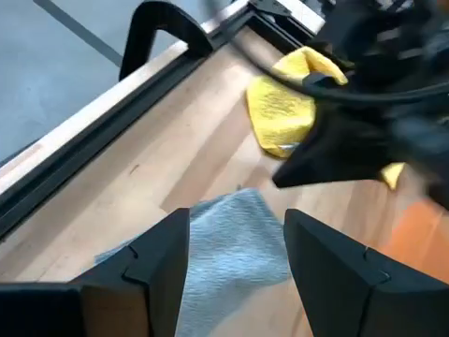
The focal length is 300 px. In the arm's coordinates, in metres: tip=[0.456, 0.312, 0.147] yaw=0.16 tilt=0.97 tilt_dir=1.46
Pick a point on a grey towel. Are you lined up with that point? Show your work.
Grey towel: pixel (238, 263)
Going straight down, the gripper lands at: (159, 296)
Gap right in the image ≈ 0.063 m
Gap up in the image ≈ 0.030 m
Image right, in the arm's axes = (cos(yaw), sin(yaw)) = (cos(0.16), sin(0.16)) = (0.987, 0.159)
Image up, in the arm's axes = (-sin(yaw), cos(yaw)) = (-0.159, 0.987)
Move = gap right × image right + gap up × image up = 0.063 × (0.987, 0.159) + 0.030 × (-0.159, 0.987) = (0.057, 0.040) m
New position = tip + move = (0.456, 0.312) + (0.057, 0.040) = (0.513, 0.352) m
Length of the move = √(0.057² + 0.040²) = 0.070 m
Lined up (within 0.02 m)? 0.070 ≥ 0.02, so no
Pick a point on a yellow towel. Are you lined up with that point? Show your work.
Yellow towel: pixel (282, 110)
Going straight down, the gripper lands at: (159, 296)
Gap right in the image ≈ 0.120 m
Gap up in the image ≈ 0.209 m
Image right, in the arm's axes = (cos(yaw), sin(yaw)) = (cos(0.16), sin(0.16)) = (0.987, 0.159)
Image up, in the arm's axes = (-sin(yaw), cos(yaw)) = (-0.159, 0.987)
Move = gap right × image right + gap up × image up = 0.120 × (0.987, 0.159) + 0.209 × (-0.159, 0.987) = (0.085, 0.225) m
New position = tip + move = (0.456, 0.312) + (0.085, 0.225) = (0.541, 0.537) m
Length of the move = √(0.085² + 0.225²) = 0.241 m
Lined up (within 0.02 m)? 0.241 ≥ 0.02, so no
